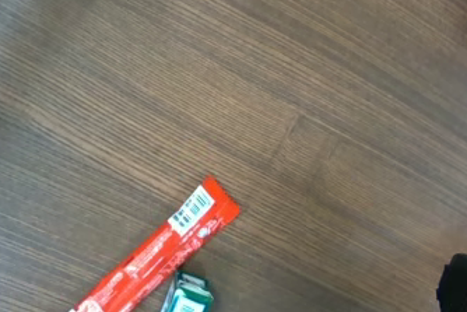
**Question:** In the wrist cam, what up/down offset separates the end effector's pointing axis from the green packet at (190, 298)?
**Answer:** 0.152 metres down.

**Question:** quick check: the green packet at (190, 298) left or right of the tool tip
**Answer:** Left.

**Question:** Is the orange-red tissue pack at (209, 210) less than 0.09 metres from where the fingers end? Return a boolean.
**Answer:** False

